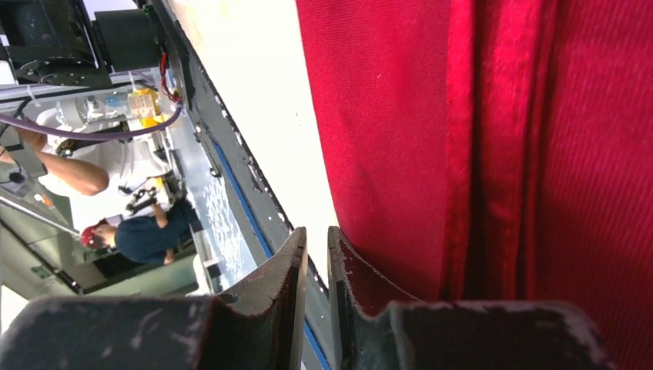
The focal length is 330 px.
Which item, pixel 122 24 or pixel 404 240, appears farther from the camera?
pixel 122 24

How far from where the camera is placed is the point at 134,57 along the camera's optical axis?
36.7 cm

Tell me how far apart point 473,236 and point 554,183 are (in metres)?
0.023

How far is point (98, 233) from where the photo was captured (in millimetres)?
2552

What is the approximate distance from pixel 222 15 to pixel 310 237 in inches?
5.62

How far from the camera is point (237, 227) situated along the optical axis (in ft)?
1.138

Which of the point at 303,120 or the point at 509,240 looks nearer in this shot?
the point at 509,240

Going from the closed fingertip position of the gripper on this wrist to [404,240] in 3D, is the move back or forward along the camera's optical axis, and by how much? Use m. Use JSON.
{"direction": "back", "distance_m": 0.044}

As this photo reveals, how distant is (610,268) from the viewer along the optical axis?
0.056 m

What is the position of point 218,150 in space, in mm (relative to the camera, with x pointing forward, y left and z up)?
(322, 105, 35)

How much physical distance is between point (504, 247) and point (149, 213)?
293.5cm

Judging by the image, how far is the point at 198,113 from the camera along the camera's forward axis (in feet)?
1.156

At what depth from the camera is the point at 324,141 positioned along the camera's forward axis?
0.127 meters

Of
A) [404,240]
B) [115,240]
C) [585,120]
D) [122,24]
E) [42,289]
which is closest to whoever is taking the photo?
[585,120]

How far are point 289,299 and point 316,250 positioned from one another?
10.6 cm

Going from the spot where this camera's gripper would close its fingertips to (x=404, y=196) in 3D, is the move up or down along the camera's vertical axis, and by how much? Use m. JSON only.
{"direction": "up", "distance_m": 0.018}

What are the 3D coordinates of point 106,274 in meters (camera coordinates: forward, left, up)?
(5.057, 3.380, -1.342)

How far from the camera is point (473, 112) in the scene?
0.068m

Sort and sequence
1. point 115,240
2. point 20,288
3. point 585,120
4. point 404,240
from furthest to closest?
1. point 20,288
2. point 115,240
3. point 404,240
4. point 585,120

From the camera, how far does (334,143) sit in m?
0.121

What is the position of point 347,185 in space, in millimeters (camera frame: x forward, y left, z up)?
(124, -8, 1)

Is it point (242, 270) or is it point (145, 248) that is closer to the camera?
point (242, 270)

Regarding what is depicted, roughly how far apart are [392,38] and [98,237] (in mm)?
3091

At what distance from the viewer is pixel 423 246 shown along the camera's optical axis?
0.320 feet

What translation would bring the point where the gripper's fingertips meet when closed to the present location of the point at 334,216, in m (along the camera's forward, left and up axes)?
(0.001, -0.007, 0.007)

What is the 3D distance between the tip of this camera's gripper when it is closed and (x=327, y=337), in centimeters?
9.7

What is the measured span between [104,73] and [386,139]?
37.9 centimetres
